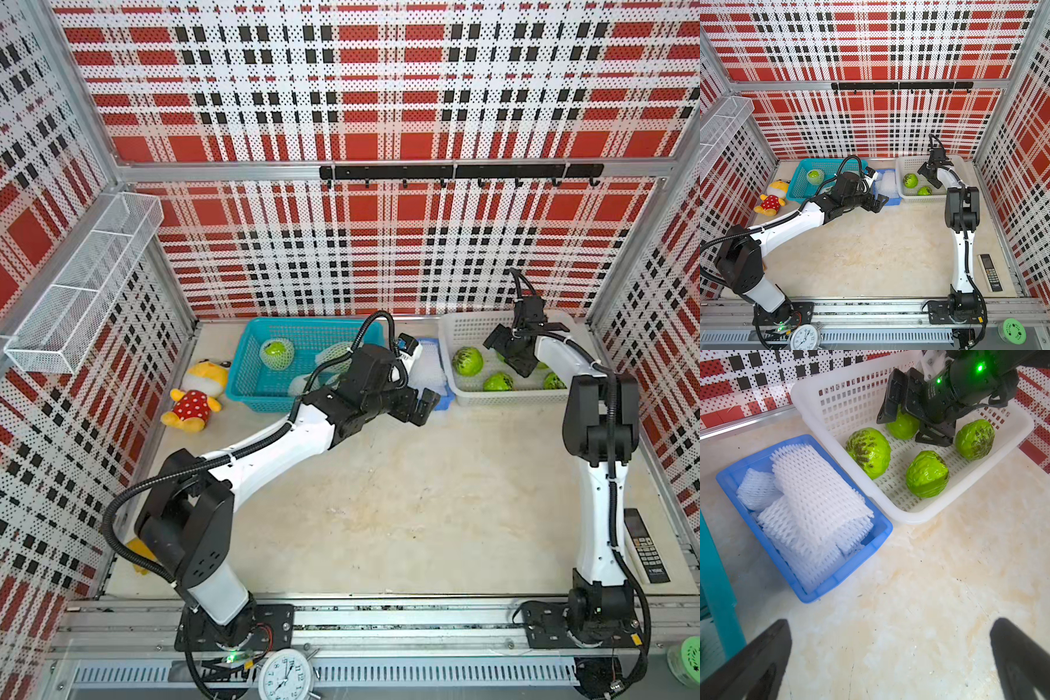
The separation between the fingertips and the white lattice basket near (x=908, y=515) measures 143 mm.
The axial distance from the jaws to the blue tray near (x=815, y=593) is 95 mm.
